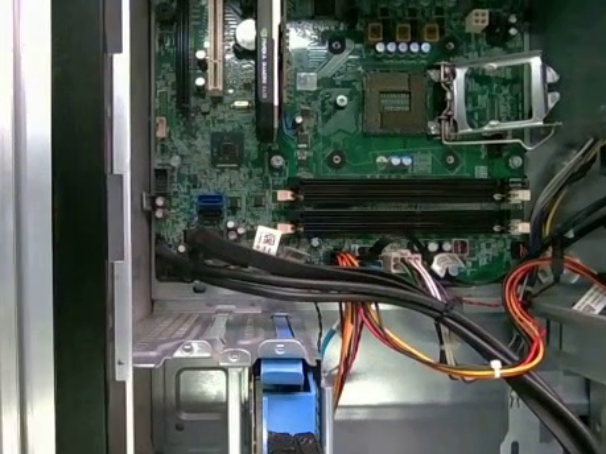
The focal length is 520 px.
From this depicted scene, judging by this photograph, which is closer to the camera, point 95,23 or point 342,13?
point 95,23

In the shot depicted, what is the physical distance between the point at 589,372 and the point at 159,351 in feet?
0.734

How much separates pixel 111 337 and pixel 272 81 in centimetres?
15.7

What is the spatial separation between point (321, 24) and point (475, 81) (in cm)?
10.8

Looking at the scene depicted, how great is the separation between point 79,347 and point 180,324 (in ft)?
0.363

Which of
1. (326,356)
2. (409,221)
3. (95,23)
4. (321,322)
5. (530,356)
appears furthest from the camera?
(409,221)

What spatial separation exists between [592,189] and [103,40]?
327 mm

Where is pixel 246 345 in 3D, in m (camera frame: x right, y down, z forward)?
(-0.024, 0.049, 0.213)

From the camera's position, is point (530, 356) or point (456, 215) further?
point (456, 215)

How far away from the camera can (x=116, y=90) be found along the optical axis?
0.616 feet

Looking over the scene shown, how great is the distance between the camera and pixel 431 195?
34.7 cm

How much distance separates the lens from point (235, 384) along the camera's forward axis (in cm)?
20.2

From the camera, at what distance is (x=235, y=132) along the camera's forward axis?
0.341 meters

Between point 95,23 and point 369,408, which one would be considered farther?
point 369,408

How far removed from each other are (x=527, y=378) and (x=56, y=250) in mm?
230

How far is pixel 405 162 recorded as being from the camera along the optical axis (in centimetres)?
34.5

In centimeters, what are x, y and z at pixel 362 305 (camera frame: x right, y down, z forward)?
(3.2, 4.3, 28.8)

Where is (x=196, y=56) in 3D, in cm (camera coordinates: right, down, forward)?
(-6.9, -10.9, 33.4)

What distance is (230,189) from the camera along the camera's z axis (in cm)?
33.9

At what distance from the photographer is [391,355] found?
0.364 meters

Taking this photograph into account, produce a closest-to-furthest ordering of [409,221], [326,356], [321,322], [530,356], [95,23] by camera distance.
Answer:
1. [95,23]
2. [530,356]
3. [326,356]
4. [321,322]
5. [409,221]

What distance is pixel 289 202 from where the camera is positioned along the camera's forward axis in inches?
13.43

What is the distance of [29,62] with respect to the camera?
0.346 m
